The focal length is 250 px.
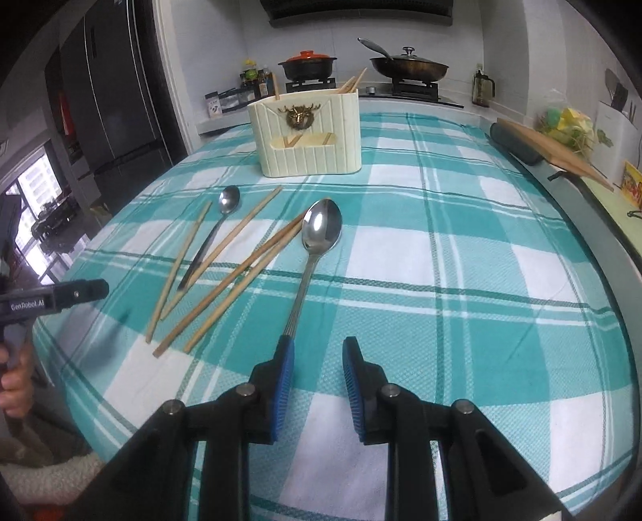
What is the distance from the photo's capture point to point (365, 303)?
182 millimetres

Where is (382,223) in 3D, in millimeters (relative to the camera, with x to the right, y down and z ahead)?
(68, -56, 248)

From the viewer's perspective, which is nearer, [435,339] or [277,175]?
[435,339]

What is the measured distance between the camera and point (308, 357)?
6.17 inches

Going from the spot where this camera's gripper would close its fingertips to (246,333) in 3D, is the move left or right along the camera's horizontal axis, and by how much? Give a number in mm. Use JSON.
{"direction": "left", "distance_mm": 53}

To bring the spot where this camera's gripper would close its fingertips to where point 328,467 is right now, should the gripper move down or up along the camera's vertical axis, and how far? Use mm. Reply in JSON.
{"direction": "down", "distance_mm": 68}

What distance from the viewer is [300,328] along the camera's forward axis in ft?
0.568

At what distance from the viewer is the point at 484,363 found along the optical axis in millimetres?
133

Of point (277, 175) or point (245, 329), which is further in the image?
point (277, 175)

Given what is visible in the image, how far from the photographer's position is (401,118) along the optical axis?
58.5 centimetres

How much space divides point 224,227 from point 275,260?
98 millimetres

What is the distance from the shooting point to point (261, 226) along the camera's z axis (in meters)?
0.266

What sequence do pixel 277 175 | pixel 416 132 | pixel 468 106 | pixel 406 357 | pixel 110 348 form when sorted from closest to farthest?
pixel 406 357 < pixel 110 348 < pixel 277 175 < pixel 416 132 < pixel 468 106

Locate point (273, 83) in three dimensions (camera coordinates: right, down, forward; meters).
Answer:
(-0.229, -1.019, 0.986)

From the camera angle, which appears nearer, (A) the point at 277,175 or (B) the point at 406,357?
(B) the point at 406,357

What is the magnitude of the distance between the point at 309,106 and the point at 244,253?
210 millimetres

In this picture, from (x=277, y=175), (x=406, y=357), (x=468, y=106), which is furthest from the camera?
(x=468, y=106)

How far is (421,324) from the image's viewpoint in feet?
0.536

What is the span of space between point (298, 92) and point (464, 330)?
43.3cm

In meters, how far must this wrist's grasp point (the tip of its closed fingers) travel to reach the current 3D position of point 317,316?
0.050

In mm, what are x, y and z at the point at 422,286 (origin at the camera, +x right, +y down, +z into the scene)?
(85, 7, 186)

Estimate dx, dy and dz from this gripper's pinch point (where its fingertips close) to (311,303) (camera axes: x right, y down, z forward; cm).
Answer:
(-0.5, -1.6, 5.8)

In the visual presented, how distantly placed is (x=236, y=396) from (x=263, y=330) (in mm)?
105

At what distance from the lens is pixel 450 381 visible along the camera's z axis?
13.0 cm

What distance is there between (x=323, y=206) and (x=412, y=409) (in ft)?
0.650

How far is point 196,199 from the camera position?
34.8 centimetres

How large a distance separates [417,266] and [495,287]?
0.248 ft
